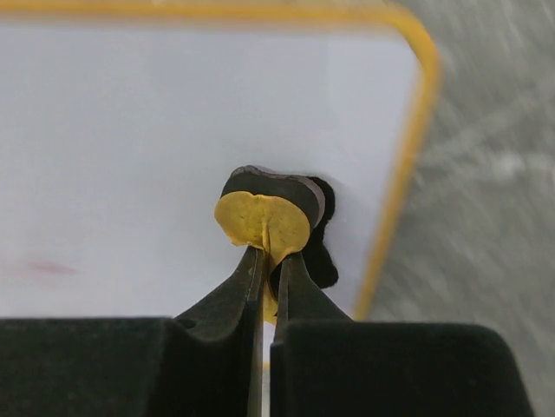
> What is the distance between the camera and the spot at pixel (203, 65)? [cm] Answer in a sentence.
I'd estimate 22.5cm.
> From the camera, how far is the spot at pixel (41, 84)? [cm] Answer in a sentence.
I'd say 24.4cm.
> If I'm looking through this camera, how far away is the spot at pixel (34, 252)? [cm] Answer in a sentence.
That's 25.5cm.
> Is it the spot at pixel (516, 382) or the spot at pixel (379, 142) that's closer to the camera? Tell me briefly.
Closer: the spot at pixel (516, 382)
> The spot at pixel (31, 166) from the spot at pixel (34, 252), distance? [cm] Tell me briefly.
Around 5.7cm, point to point.
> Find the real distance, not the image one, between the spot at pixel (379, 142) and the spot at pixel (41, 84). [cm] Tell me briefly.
Close to 21.7cm.
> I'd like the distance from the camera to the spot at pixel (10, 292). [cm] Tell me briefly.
Around 25.9cm.
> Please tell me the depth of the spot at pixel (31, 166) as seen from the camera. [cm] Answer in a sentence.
The camera is 24.9cm from the spot at pixel (31, 166).
